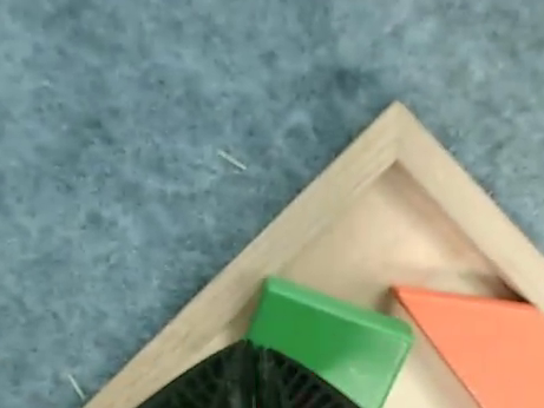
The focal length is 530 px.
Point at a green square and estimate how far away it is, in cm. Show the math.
Location: (355, 347)
Edges: (258, 306), (396, 372)
Span in pixels = √((396 - 258)² + (372 - 306)²) = 153 px
Real span ≈ 3.5 cm
Distance from the camera = focal length × real span / span in pixels = 530 × 3.5 / 153 = 12.1 cm
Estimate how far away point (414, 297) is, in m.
0.124
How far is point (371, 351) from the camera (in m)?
0.120
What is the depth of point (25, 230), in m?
0.129
